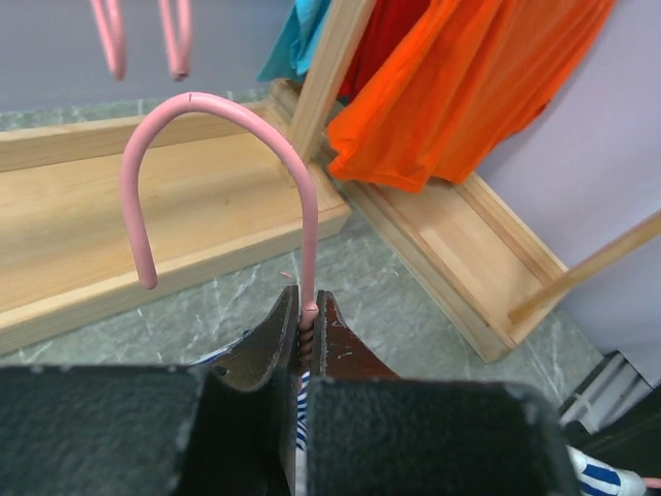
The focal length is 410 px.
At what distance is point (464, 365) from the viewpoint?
1.807ft

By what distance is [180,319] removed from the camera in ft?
1.491

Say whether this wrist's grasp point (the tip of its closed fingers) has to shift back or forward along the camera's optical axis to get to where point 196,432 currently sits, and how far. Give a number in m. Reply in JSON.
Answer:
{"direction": "back", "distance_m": 0.114}

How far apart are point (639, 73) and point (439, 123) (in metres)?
0.330

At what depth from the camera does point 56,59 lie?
514mm

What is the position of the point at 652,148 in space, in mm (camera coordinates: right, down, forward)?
(451, -143, 558)

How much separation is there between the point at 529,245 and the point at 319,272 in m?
0.383

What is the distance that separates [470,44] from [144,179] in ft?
1.379

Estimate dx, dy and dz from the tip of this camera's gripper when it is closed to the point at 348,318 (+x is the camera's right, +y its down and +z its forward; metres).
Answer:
(0.031, 0.071, 0.381)

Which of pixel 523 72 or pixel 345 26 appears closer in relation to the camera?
pixel 345 26

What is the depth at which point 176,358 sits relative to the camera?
0.430 meters

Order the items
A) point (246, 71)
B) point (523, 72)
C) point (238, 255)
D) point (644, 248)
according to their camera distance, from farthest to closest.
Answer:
1. point (246, 71)
2. point (644, 248)
3. point (523, 72)
4. point (238, 255)

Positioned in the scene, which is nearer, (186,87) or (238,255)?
(238,255)

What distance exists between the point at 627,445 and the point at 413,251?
0.417m

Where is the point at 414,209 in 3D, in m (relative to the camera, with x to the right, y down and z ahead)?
(0.145, -0.070, 0.685)

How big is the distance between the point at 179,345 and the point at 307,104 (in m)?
0.331

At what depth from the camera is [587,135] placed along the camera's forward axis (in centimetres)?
61.3

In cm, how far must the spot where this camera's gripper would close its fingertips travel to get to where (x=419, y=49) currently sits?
30.0

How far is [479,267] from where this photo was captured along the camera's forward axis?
0.663 m

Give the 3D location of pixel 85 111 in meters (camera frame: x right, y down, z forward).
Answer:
(-0.348, -0.199, 0.571)

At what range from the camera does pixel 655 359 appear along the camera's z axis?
2.084 ft

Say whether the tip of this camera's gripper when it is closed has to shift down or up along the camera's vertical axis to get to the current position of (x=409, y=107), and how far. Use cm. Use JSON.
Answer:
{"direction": "up", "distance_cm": 16.5}

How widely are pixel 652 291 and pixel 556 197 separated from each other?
0.653ft

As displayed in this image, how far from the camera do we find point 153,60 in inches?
23.07

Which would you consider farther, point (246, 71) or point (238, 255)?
point (246, 71)

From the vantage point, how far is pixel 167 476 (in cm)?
3.0

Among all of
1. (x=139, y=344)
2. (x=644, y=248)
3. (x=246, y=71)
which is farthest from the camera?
(x=246, y=71)
